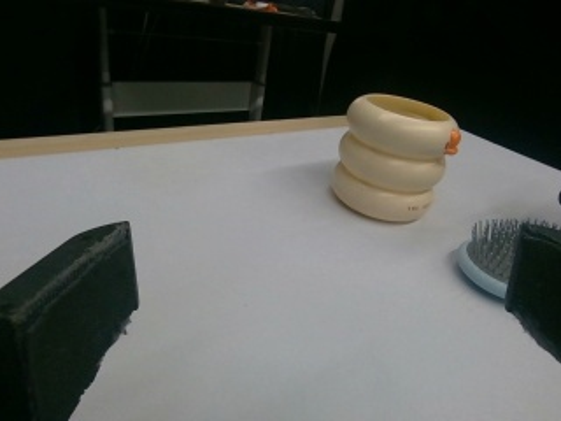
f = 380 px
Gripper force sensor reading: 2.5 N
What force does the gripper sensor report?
The gripper sensor reports a force of 2.5 N.
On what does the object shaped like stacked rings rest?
It rests on a white tabletop.
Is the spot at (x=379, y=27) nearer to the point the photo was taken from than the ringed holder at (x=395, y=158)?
no
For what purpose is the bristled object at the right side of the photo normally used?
It is normally used for brushing hair.
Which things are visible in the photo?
The photo shows a cream ringed container with an orange detail, a light blue hairbrush, a white table, two dark gripper fingers and a dark background with a metal-legged structure.
